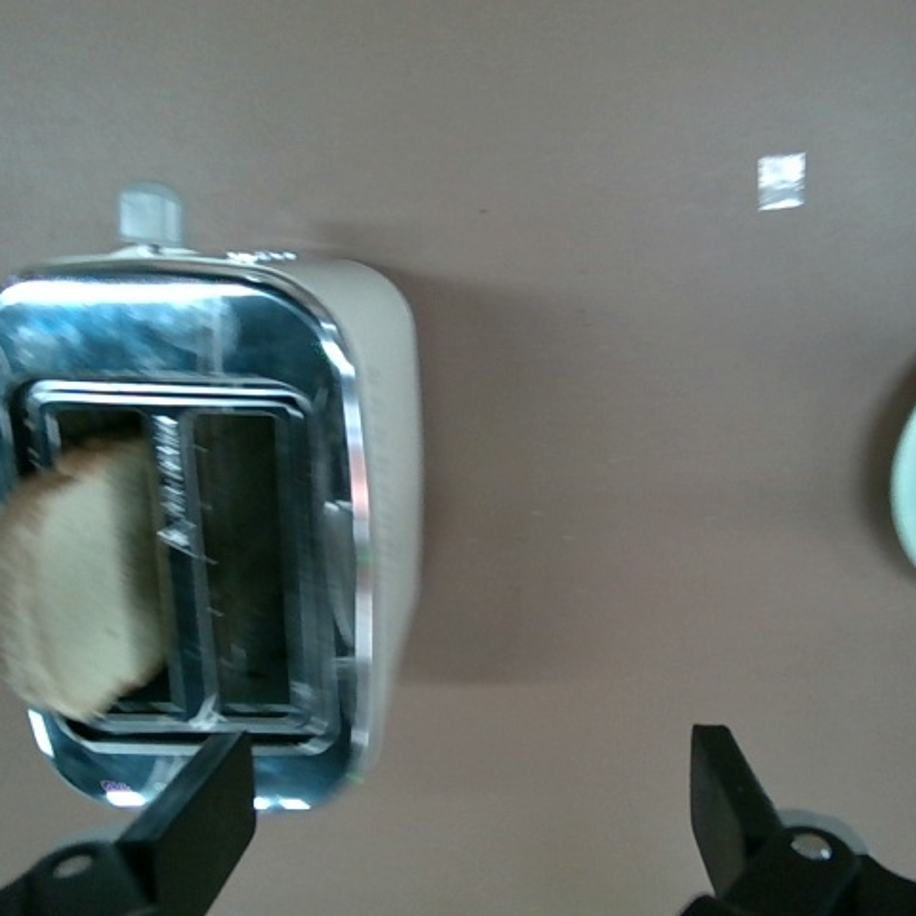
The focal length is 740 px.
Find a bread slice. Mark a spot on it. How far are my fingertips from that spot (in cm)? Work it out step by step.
Where the fingertips would meet: pixel (476, 746), depth ~ 16.4 cm
Bread slice: pixel (75, 596), depth ~ 27.5 cm
Ahead = object depth - fingertip depth = 27.5 - 16.4 = 11.1 cm
Right of the fingertips ~ -15.7 cm
Down from the fingertips ~ -1.4 cm
Distance = sqrt(ahead**2 + right**2 + down**2) = sqrt(11.1**2 + (-15.7)**2 + (-1.4)**2) = 19.3 cm
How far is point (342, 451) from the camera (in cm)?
28.7
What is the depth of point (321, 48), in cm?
40.7
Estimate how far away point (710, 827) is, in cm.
13.3
